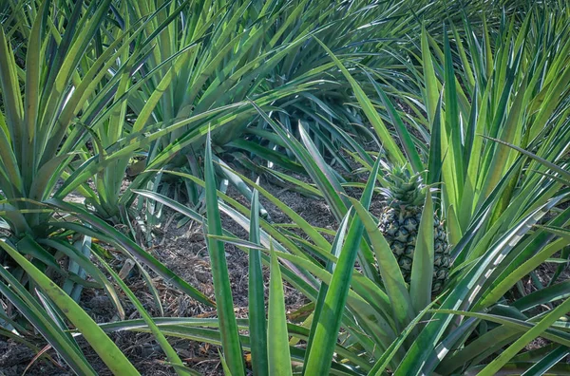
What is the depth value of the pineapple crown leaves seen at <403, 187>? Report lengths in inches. Somewhere near 63.1 inches.
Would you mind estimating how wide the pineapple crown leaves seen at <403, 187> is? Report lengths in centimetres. Around 8.3 centimetres, I'd say.
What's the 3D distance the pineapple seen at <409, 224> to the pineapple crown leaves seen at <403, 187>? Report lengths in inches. Close to 2.8 inches.
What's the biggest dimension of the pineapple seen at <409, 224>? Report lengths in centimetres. around 24.2 centimetres
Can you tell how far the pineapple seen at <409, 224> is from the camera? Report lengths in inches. 63.9 inches.
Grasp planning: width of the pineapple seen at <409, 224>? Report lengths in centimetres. About 10.3 centimetres across.
